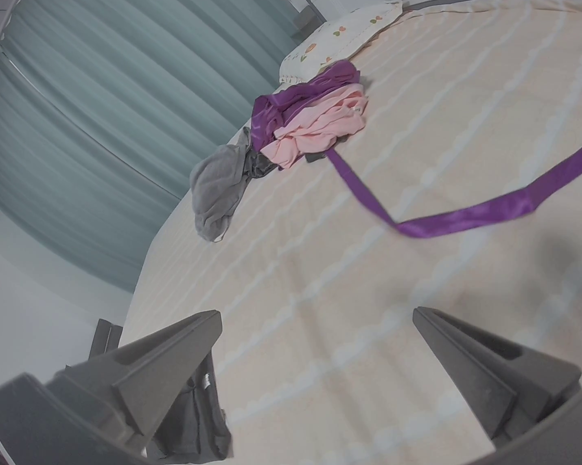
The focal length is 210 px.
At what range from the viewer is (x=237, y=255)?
385 mm

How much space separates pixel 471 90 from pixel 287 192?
32.2 cm

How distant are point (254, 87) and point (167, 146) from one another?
79.6 centimetres

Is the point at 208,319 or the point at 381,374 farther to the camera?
the point at 381,374

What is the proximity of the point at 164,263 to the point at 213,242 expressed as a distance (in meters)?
0.47

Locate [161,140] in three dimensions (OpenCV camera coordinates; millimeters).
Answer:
(-993, -665, 1378)

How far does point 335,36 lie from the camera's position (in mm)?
486

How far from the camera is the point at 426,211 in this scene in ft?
0.55

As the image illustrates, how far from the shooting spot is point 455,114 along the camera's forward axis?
178 millimetres

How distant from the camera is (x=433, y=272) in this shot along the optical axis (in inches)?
5.62

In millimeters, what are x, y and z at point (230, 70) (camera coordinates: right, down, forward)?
(-438, -1087, 1178)

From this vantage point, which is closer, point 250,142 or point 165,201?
point 250,142

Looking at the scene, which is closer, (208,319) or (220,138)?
(208,319)

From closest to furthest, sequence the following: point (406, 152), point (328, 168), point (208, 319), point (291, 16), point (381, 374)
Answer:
point (208, 319)
point (381, 374)
point (406, 152)
point (328, 168)
point (291, 16)

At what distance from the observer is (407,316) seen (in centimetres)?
14.4

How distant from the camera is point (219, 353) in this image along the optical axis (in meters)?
0.29

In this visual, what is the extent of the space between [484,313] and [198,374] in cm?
36.0

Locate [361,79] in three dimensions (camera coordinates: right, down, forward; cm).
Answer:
(15.0, -33.3, 37.3)

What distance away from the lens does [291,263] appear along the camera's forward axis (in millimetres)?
272

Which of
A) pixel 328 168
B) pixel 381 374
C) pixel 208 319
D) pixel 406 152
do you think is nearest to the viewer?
pixel 208 319

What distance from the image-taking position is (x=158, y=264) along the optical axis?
919 mm

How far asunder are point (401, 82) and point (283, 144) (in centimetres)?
24.5

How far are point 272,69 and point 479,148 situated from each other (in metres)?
1.55
